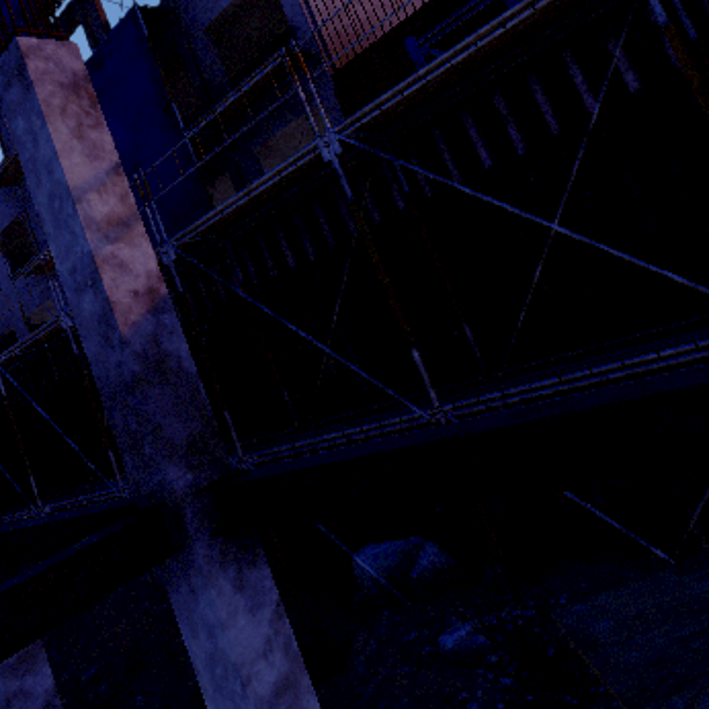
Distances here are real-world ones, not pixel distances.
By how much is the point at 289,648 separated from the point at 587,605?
15.2 ft

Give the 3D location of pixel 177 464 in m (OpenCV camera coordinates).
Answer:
(-1.45, 0.85, 5.29)

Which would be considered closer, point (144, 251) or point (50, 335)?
point (144, 251)

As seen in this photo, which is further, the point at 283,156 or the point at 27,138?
the point at 283,156

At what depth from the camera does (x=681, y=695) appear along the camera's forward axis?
4.03 ft

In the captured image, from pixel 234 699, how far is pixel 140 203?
15.9 meters

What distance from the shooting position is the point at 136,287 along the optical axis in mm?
5373

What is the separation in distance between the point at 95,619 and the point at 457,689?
981 centimetres

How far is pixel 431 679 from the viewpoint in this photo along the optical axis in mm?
8010

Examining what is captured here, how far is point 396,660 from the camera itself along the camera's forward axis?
8851 millimetres

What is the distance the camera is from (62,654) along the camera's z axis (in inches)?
557

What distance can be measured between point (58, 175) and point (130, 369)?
1769 millimetres

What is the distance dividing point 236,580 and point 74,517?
222cm

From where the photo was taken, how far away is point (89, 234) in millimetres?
5139

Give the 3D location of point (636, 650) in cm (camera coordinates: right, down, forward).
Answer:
(50, 53, 138)

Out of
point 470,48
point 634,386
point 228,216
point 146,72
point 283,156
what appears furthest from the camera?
point 283,156

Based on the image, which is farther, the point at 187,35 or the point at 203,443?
the point at 187,35

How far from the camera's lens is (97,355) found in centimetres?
543

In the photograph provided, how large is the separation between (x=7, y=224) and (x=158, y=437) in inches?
1039

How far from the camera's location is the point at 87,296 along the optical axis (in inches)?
209

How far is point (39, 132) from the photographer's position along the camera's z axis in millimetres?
5149

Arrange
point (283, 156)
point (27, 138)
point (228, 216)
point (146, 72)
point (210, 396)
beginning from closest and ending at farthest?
point (27, 138) → point (228, 216) → point (210, 396) → point (146, 72) → point (283, 156)

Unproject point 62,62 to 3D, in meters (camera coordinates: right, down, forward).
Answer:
(-2.65, -2.63, 5.32)
